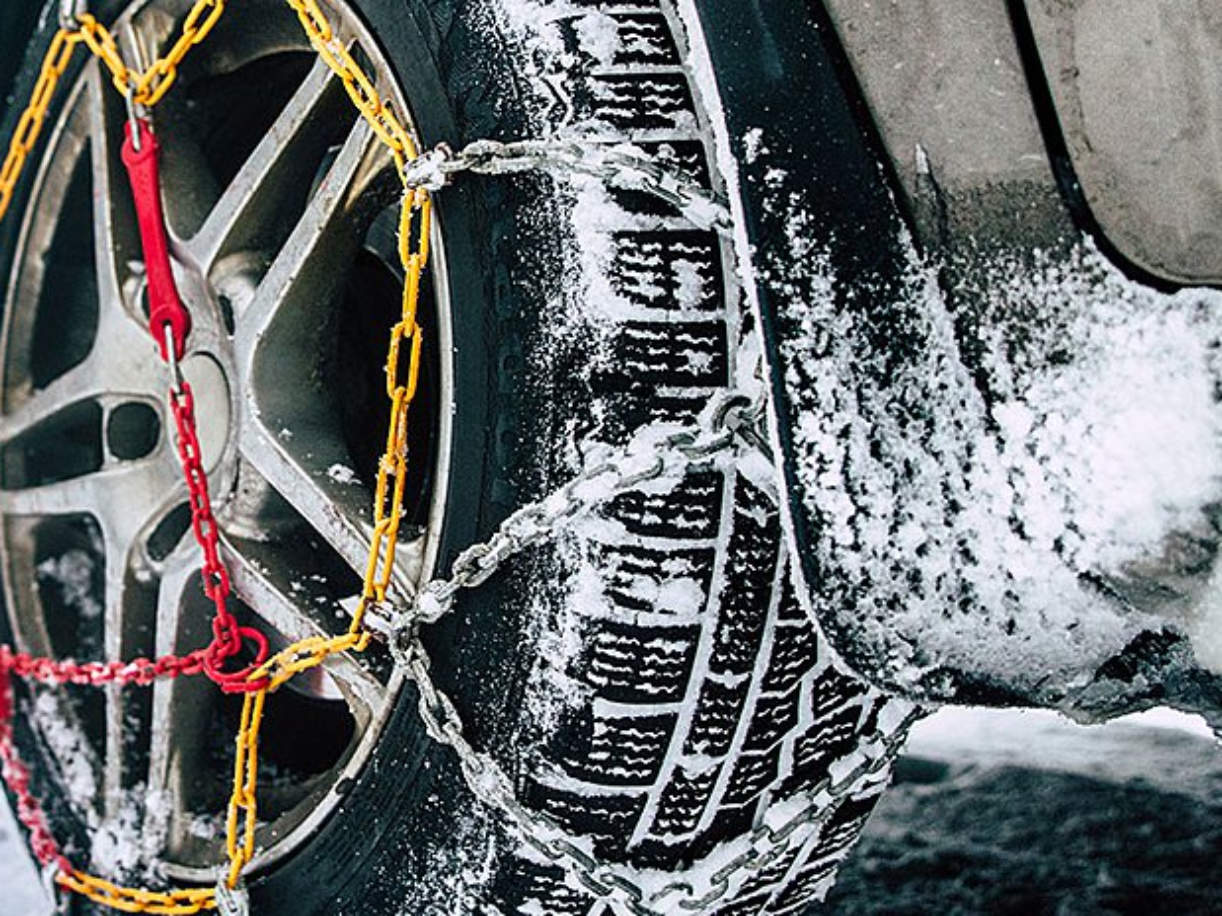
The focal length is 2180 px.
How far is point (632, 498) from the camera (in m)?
0.831
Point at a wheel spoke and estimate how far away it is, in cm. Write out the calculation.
Location: (111, 214)
Opposite edges: (99, 81), (99, 352)
Size in pixels = 352 − 81 = 271 px
True size ≈ 13.6 cm
Depth = focal length × true size ÷ size in pixels = 2180 × 13.6 ÷ 271 = 109.4 cm
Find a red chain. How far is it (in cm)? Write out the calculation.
Location: (194, 472)
Opposite edges: (66, 863), (151, 123)
Size in pixels = √((151 − 66)² + (863 − 123)²) = 745 px
True size ≈ 35.7 cm
Depth = focal length × true size ÷ size in pixels = 2180 × 35.7 ÷ 745 = 104.5 cm
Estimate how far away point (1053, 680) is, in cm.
76.5
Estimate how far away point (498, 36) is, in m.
0.844
